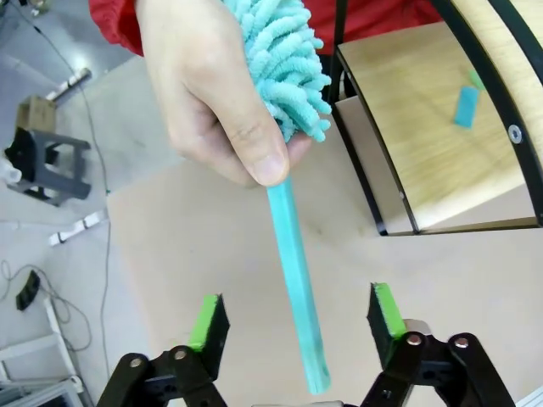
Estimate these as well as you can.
How far back from the lens is the spot at pixel (105, 236)?
Answer: approx. 143 cm
distance camera the spot at pixel (19, 142)
Answer: approx. 108 cm
Which is nearer to us in this shot, the spot at pixel (391, 158) or the spot at pixel (352, 201)?
Answer: the spot at pixel (391, 158)
farther from camera: the spot at pixel (162, 60) or the spot at pixel (446, 52)?
Answer: the spot at pixel (446, 52)
The spot at pixel (36, 256) is how far from the camera?
Answer: approx. 149 cm
The spot at pixel (36, 256) to the spot at pixel (162, 60), how far?
Answer: approx. 202 cm
Please compute the straight-line distance between the spot at pixel (391, 158) and the spot at pixel (446, 52).
Answer: approx. 14 cm
